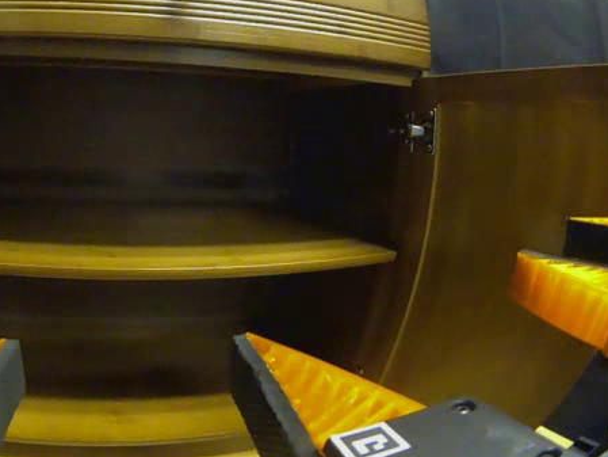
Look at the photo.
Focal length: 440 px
Tell me by how much the spot at pixel column 150, row 389 is farther from the camera than the spot at pixel column 446, row 305. Report lengths in cm.
Around 17.3 cm.

Quick one: the spot at pixel column 203, row 290 or the shoe cabinet at column 156, row 12, which is farther out from the camera?
The spot at pixel column 203, row 290.

From where this photo was taken, how far away is the spot at pixel column 199, row 40 in cm?
Around 32.6 cm.

If I'm looking through this camera, how far away is the spot at pixel column 129, row 255 in cm?
Around 40.0 cm.

Distance from the shoe cabinet at column 156, row 12 to the spot at pixel column 129, row 255 in cm?
Around 26.2 cm.

Need depth of the spot at pixel column 132, row 357 from the camera. Report lengths in cm.
Around 67.7 cm.

Along the viewing direction, how far away is the spot at pixel column 351, row 35 in cm?
Around 39.0 cm.

Please estimate how far the spot at pixel column 351, row 35 lies from the spot at pixel column 199, row 40. Report lengths in cm.
Around 15.6 cm.

